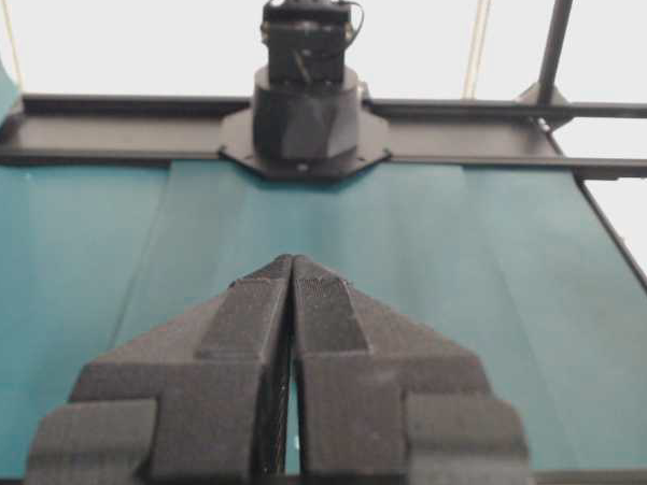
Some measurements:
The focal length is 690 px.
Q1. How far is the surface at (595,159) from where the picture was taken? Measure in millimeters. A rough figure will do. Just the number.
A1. 857

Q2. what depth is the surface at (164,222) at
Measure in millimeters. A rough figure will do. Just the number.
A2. 726

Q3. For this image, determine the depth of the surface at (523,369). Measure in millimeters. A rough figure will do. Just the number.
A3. 544

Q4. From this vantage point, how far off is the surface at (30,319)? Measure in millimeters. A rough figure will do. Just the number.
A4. 587

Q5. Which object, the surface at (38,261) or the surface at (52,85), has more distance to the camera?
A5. surface at (52,85)

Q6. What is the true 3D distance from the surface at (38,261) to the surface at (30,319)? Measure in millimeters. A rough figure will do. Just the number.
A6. 93

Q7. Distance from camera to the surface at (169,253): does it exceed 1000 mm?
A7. No.

